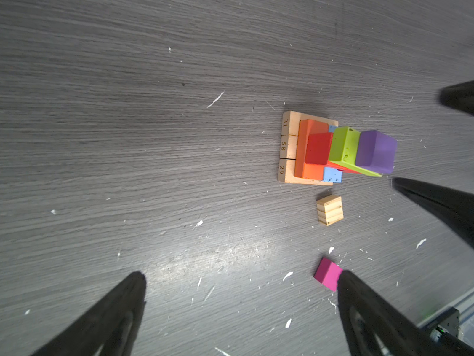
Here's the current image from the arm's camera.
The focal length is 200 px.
Question: right or left: gripper position relative to the orange block at <307, 171> in the photo?
a. left b. right
Answer: a

Question: Are the jaws located right of the end block at <327, 273> in this frame?
a. Yes b. No
Answer: b

Question: Is the blue block at <331, 174> offset to the left relative to the end effector?
a. Yes b. No
Answer: b

Question: Toward the lime-green block at <345, 136>, does the end block at <327, 273> need to move up or down in the image?
a. down b. up
Answer: b

